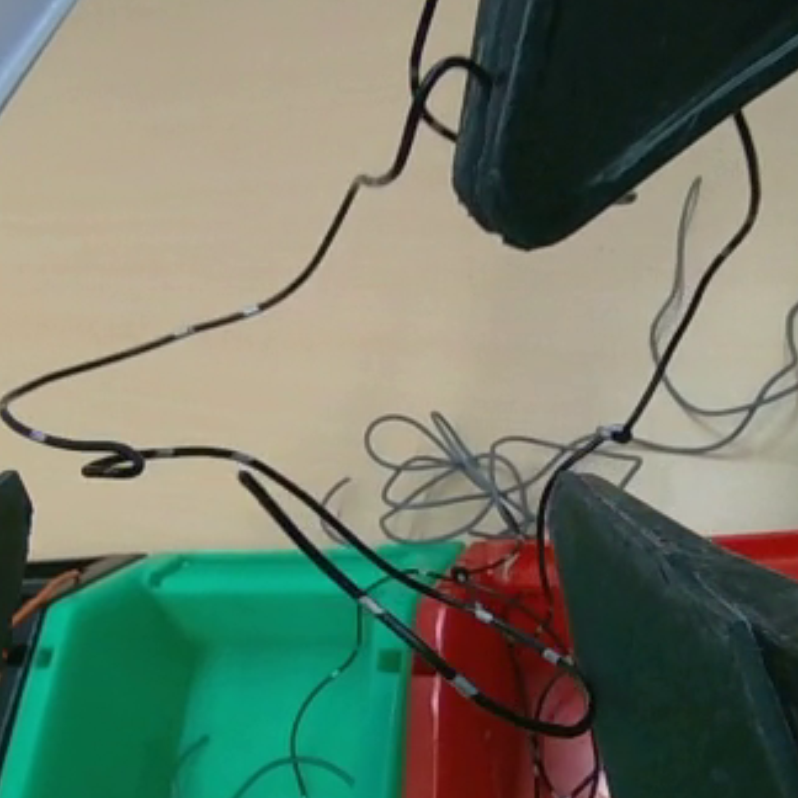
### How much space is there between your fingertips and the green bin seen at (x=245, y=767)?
21.0 centimeters

